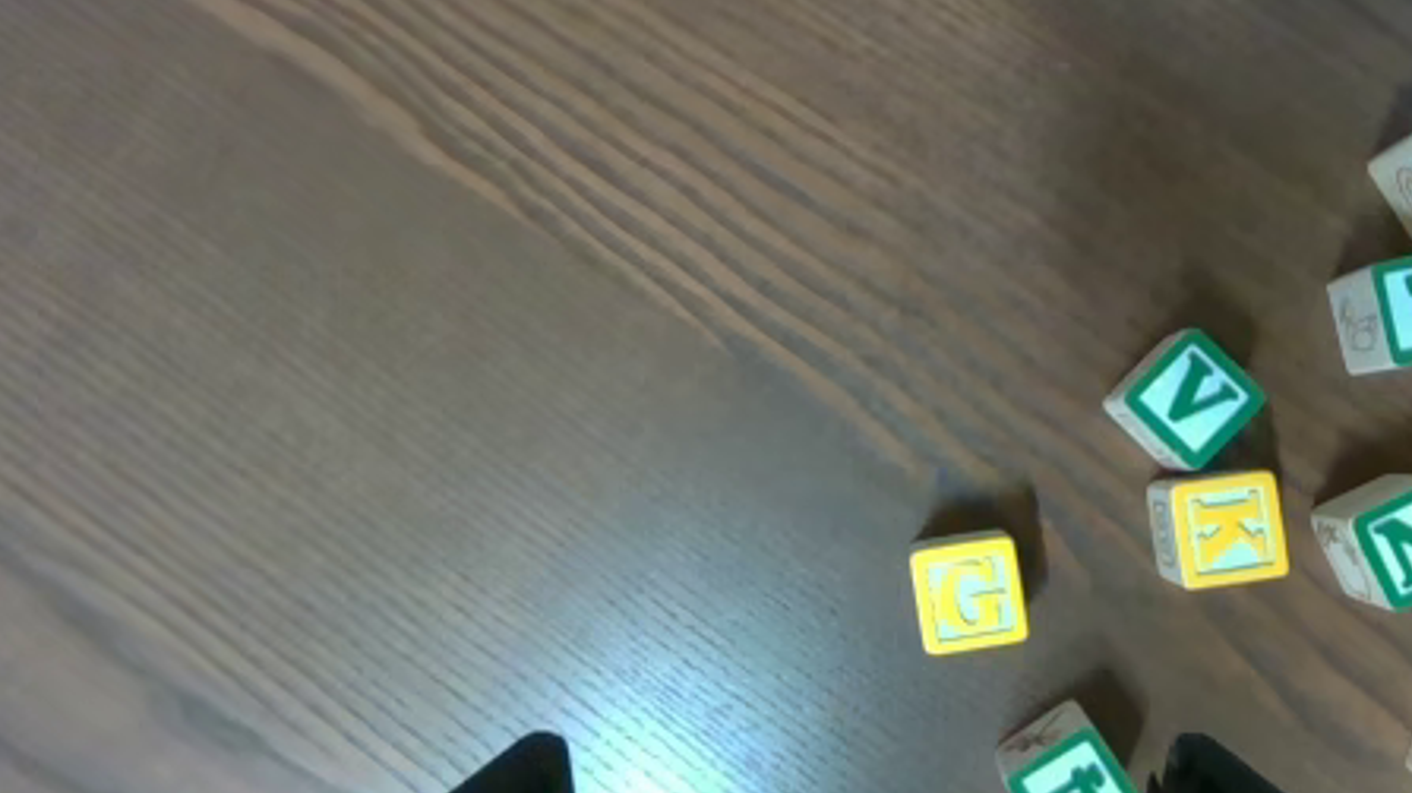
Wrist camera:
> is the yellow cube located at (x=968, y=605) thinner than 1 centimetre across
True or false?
false
